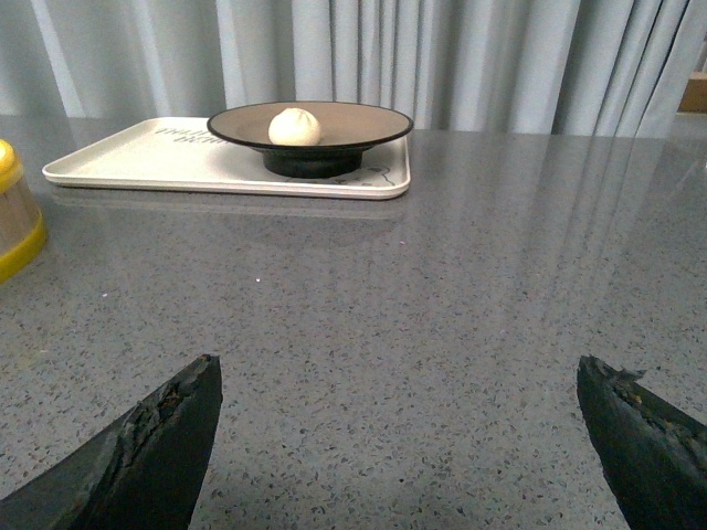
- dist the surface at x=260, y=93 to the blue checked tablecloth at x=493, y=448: No blue checked tablecloth visible.
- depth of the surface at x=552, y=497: 16.7 centimetres.
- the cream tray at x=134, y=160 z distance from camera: 51.8 centimetres.
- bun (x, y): x=295, y=126
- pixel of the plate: x=365, y=123
